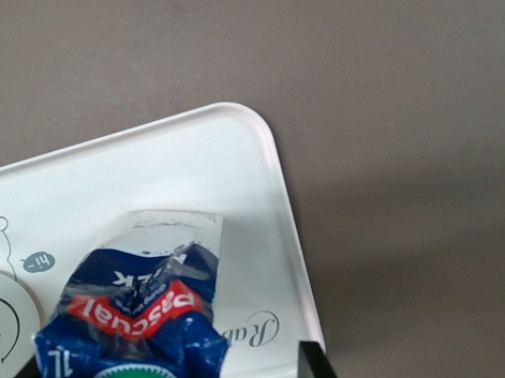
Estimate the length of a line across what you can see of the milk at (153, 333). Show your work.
True span: about 4.5 cm
Edge pixels: (35, 333), (220, 333)
Span in the image = 220 - 35 = 185 px
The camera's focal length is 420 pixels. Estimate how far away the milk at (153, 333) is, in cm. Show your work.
Depth = focal length * true span / span in the image = 420 * 4.5 / 185 = 10.2 cm
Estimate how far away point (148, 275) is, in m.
0.13
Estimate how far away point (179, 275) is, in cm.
12.5
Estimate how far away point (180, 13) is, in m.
0.29
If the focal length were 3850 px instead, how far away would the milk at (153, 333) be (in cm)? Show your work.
Depth = focal length * true span / span in the image = 3850 * 4.5 / 185 = 93.6 cm
